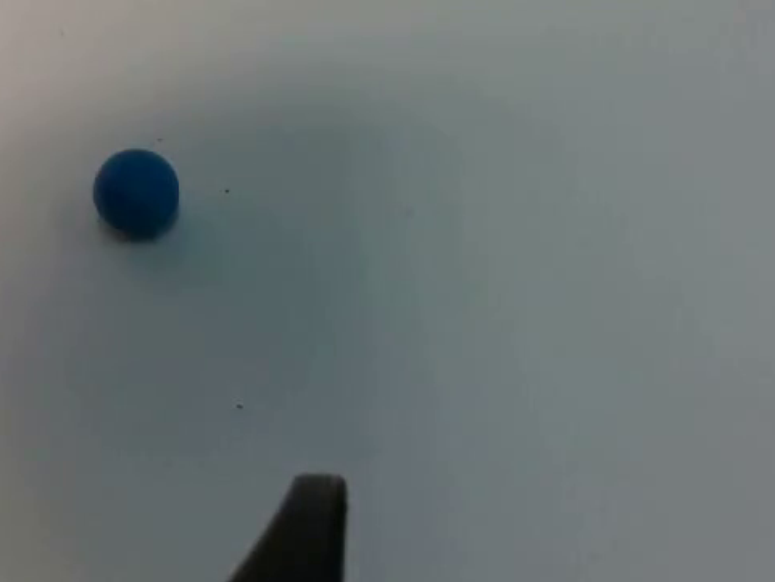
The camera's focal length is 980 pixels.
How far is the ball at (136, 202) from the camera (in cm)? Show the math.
Actual size ≈ 5.0 cm
Opposite edges: (136, 149), (136, 242)
Apparent size = 242 - 149 = 93 px
Distance = focal length * actual size / apparent size = 980 * 5.0 / 93 = 52.7 cm
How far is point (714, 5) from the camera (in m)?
0.62
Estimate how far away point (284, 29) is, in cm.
62.5
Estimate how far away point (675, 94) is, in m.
0.57
